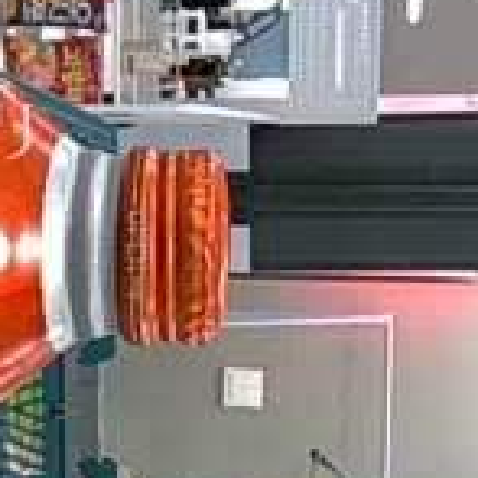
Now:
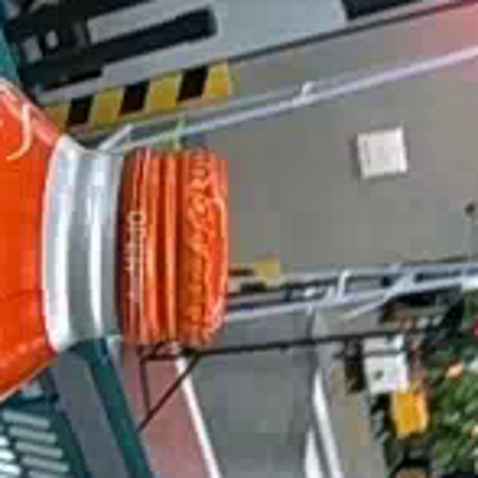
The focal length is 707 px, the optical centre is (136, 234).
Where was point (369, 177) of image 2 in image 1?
[228, 407]
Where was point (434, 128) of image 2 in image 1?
[290, 376]
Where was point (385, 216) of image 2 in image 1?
[234, 446]
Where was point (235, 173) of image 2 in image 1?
[110, 375]
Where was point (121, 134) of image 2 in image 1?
hidden
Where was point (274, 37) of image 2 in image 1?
hidden
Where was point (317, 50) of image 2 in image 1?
hidden
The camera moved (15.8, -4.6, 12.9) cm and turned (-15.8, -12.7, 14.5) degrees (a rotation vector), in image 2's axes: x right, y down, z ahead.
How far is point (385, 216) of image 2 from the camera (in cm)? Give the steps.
Same point in image 1: (234, 446)
Lens distortion: small
With the camera's turn undone = (234, 446) rotated by (15.8, 12.7, -14.5) degrees = (421, 201)
Shift in x = 421 − 385 = 36 px
Pixels from centre = 421 − 136 = 285 px
Depth = (focal length × move right − pixels from centre × move ahead) / shift = (707 × 15.8 − 285 × 12.9) / 36 = (11170.6 − 3676.5) / 36 = 7494.1 / 36 = 208.2 cm
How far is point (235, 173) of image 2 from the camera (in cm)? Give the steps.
Same point in image 1: (110, 375)
Lens distortion: small
With the camera's turn undone = (110, 375) rotated by (15.8, 12.7, -14.5) degrees = (278, 162)
Shift in x = 278 − 235 = 43 px
Pixels from centre = 278 − 136 = 142 px
Depth = (focal length × move right − pixels from centre × move ahead) / shift = (707 × 15.8 − 142 × 12.9) / 43 = (11170.6 − 1831.8) / 43 = 9338.8 / 43 = 217.2 cm
